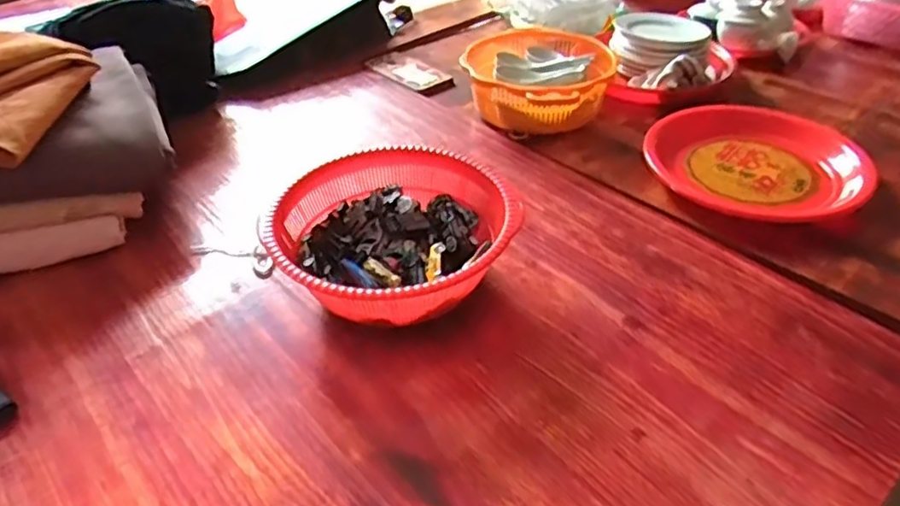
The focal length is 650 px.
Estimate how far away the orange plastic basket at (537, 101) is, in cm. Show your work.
Edge pixels: (459, 62), (617, 63)
Actual size ≈ 23.0 cm
Size in the image = √((617 - 459)² + (63 - 62)²) = 158 px
Depth = focal length × actual size / size in the image = 650 × 23.0 / 158 = 94.6 cm
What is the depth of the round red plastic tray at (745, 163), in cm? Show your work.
Edge pixels: (642, 146), (878, 181)
Actual size ≈ 29.1 cm
Size in the image = √((878 - 642)² + (181 - 146)²) = 239 px
Depth = focal length × actual size / size in the image = 650 × 29.1 / 239 = 79.1 cm
